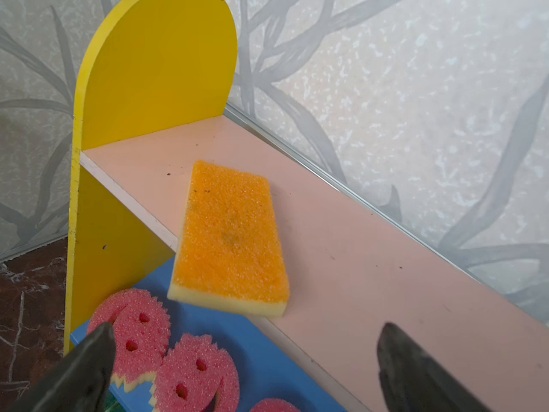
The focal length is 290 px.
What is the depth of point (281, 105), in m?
0.44
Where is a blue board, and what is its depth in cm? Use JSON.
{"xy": [272, 377], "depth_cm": 41.0}
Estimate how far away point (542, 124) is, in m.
0.28
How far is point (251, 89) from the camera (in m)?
0.47
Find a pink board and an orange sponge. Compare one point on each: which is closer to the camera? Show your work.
Pink board: at (366, 277), depth: about 23.6 cm
Orange sponge: at (229, 276), depth: about 16.9 cm
Comparison: 16.9 < 23.6
Closer: orange sponge
